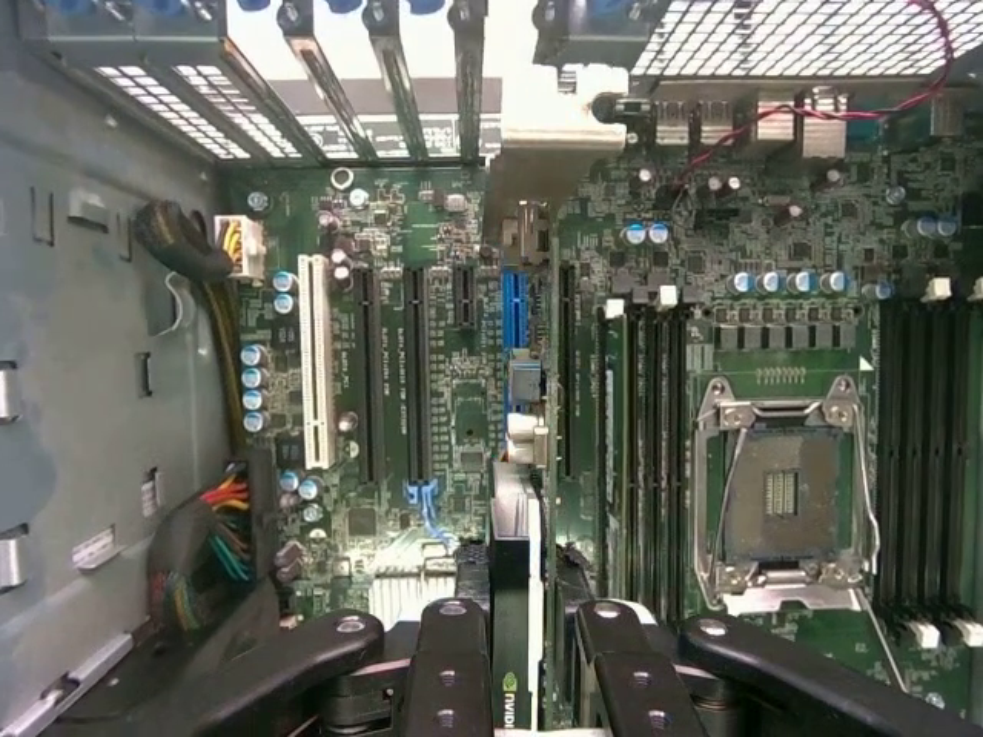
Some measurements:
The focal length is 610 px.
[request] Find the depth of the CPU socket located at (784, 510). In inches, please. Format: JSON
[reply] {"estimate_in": 10.4}
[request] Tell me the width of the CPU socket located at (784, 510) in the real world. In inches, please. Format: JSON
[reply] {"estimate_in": 3.1}
